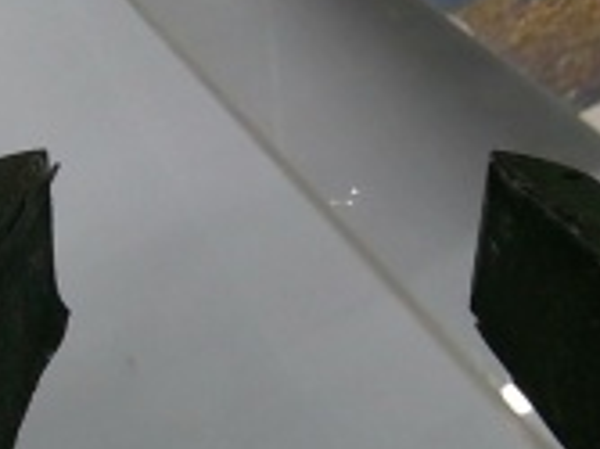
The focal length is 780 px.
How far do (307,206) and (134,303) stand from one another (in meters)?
0.058

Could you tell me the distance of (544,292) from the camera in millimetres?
92

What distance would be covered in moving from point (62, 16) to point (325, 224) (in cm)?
11.0

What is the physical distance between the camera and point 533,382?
9.6cm

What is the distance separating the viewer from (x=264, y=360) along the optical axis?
7.80 inches

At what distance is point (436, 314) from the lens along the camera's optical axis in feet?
0.706

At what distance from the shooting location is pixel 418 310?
21.0 cm

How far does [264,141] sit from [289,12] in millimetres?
59

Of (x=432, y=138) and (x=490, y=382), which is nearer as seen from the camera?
(x=490, y=382)

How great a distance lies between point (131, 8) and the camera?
9.96 inches

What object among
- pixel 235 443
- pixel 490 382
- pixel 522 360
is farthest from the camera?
pixel 490 382

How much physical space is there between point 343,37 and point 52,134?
0.103 m

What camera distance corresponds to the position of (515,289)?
9.8 cm

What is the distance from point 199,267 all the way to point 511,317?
121 mm

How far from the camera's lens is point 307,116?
0.796ft

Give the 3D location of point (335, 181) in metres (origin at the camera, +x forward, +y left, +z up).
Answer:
(0.232, -0.010, 0.013)

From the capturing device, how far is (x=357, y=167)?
0.775 feet

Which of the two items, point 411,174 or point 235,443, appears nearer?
point 235,443

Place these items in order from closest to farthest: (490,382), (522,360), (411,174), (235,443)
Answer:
(522,360), (235,443), (490,382), (411,174)

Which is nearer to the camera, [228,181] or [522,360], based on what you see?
[522,360]

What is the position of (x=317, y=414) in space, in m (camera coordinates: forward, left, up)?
(0.193, -0.004, -0.047)

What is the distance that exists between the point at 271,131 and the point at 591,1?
9.5 cm

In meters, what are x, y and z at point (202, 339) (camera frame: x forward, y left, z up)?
(0.198, 0.025, -0.029)
